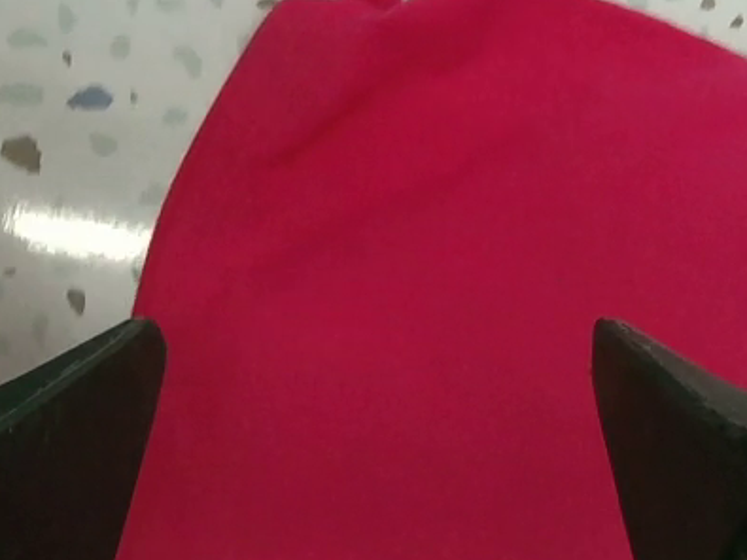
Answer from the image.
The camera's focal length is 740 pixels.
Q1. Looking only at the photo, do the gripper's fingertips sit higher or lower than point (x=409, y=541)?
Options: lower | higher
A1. higher

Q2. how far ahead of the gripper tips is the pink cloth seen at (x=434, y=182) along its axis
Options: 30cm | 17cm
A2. 17cm

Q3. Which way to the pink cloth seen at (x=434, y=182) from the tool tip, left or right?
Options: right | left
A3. right

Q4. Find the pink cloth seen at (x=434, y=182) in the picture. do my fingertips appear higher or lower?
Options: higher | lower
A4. lower

